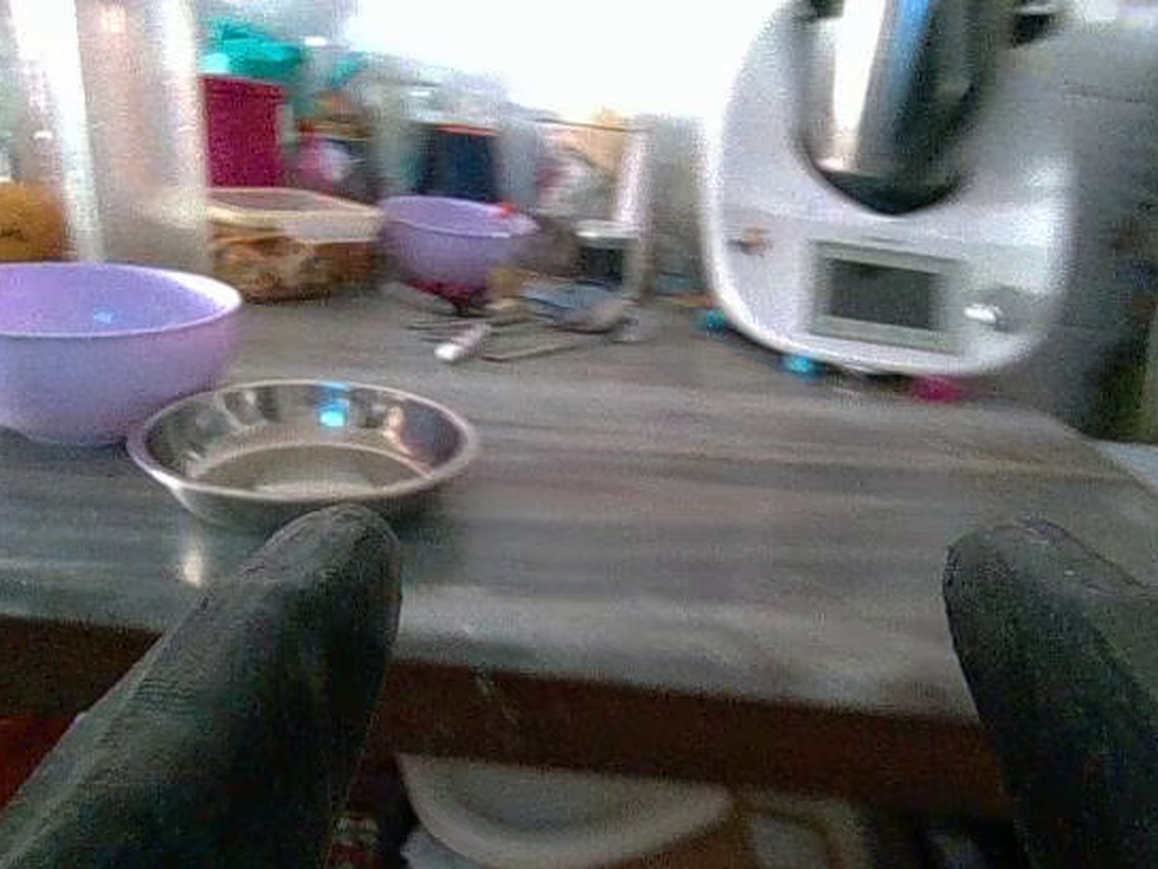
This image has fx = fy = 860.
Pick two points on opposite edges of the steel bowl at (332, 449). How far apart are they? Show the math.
Physical size ≈ 13.2 cm
Edges: (141, 468), (476, 436)
Size in pixels = √((476 - 141)² + (468 - 436)²) = 337 px
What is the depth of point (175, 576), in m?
0.306
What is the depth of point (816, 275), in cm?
65.9
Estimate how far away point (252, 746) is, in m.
0.064
